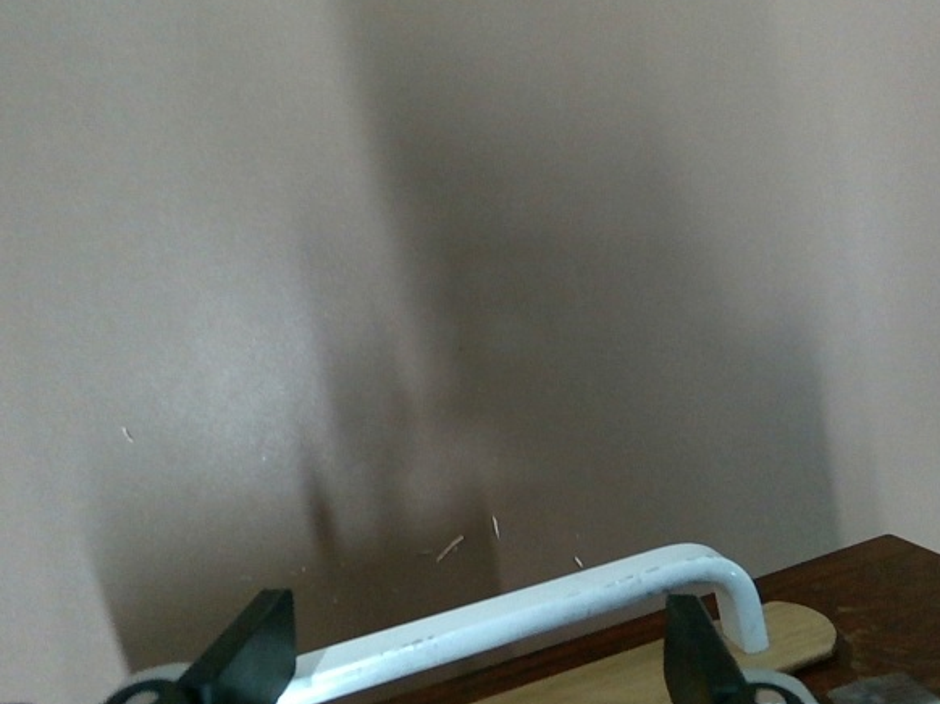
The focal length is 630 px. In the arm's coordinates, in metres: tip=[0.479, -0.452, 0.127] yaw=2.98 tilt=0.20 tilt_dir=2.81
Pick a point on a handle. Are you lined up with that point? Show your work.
Handle: pixel (533, 611)
Going straight down, the gripper lands at: (482, 610)
Offset right in the image: about 0.010 m
Offset up in the image: about 0.006 m
Image right, in the arm's axes = (cos(yaw), sin(yaw)) = (cos(2.98), sin(2.98)) = (-0.987, 0.161)
Image up, in the arm's axes = (-sin(yaw), cos(yaw)) = (-0.161, -0.987)
Move = offset right * image right + offset up * image up = 0.010 * (-0.987, 0.161) + 0.006 * (-0.161, -0.987) = (-0.011, -0.004) m
Target = tip + move = (0.479, -0.452) + (-0.011, -0.004) = (0.468, -0.456) m
Length of the move = sqrt((-0.011)^2 + (-0.004)^2) = 0.012 m
Lined up (within 0.02 m)? 0.012 < 0.02, so yes
